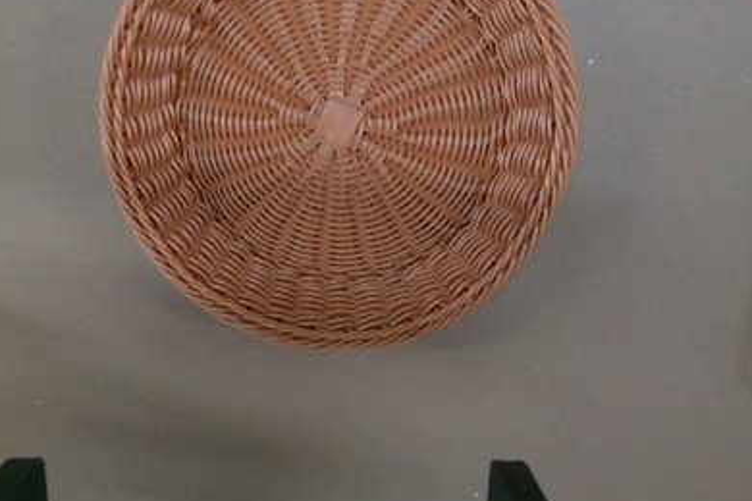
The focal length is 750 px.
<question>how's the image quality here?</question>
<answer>a bit soft and dim</answer>
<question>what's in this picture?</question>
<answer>a round brown wicker basket sits on a plain grey surface, with two dark gripper tips showing at the bottom edge.</answer>
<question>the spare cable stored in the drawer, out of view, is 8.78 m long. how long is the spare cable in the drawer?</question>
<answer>the spare cable is 8.78 m long.</answer>
<question>What forward distance along the approach axis separates the fingertips from the basket near (x=342, y=106)? Use a full sentence.</question>
<answer>Depth-wise, along the approach, the basket near (x=342, y=106) lies in front of the fingers by 34.6 centimetres.</answer>
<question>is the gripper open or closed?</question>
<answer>open</answer>
